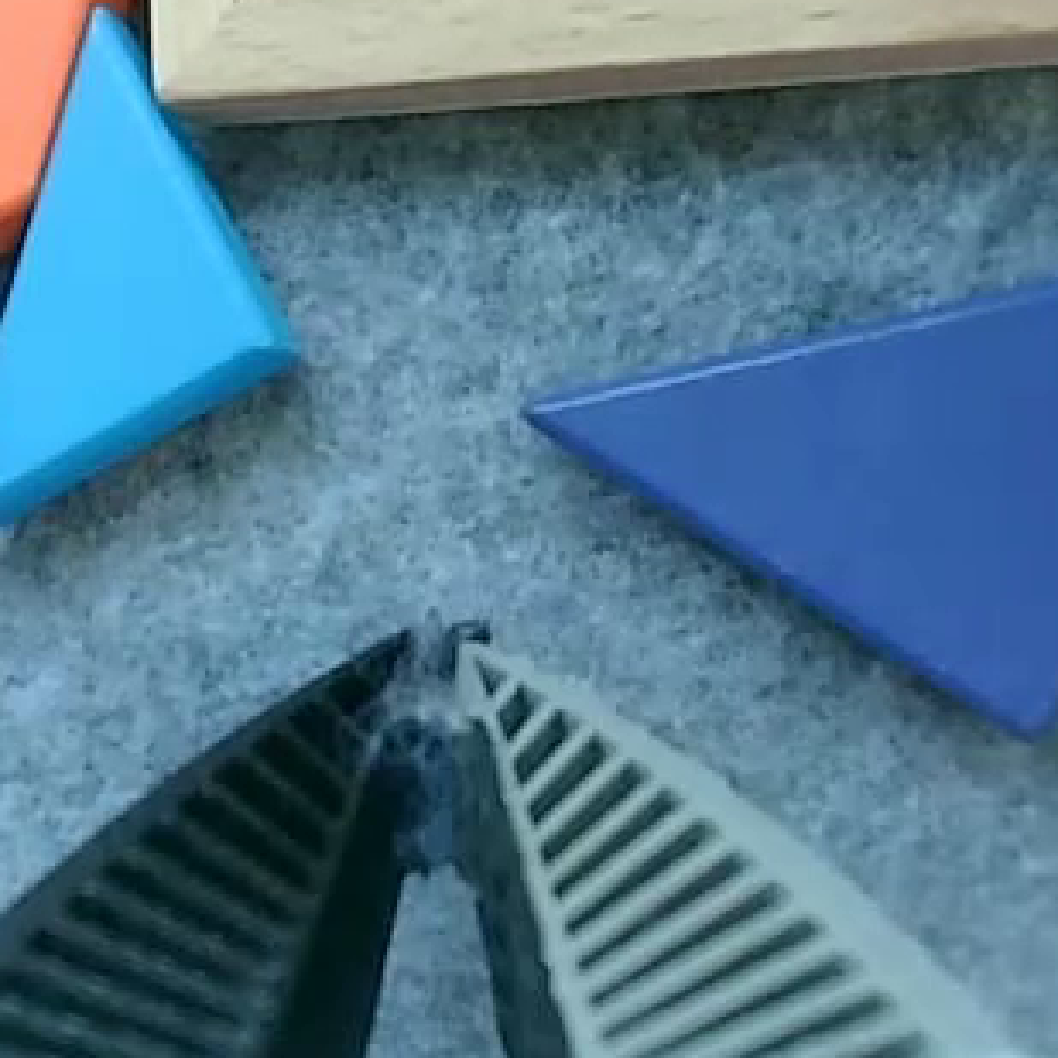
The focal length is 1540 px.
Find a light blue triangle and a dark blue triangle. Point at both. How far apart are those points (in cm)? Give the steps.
Light blue triangle: pixel (145, 320), depth ≈ 13.2 cm
Dark blue triangle: pixel (967, 477), depth ≈ 11.9 cm
Difference in the image plane ≈ 6.7 cm
Depth difference = 13.2 - 11.9 = 1.3 cm
Straight-line distance = √(difference in the image plane² + depth difference²) = √(6.7² + 1.3²) = 6.8 cm
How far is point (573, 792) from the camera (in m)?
0.10
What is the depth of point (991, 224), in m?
0.13
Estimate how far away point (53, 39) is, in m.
0.13
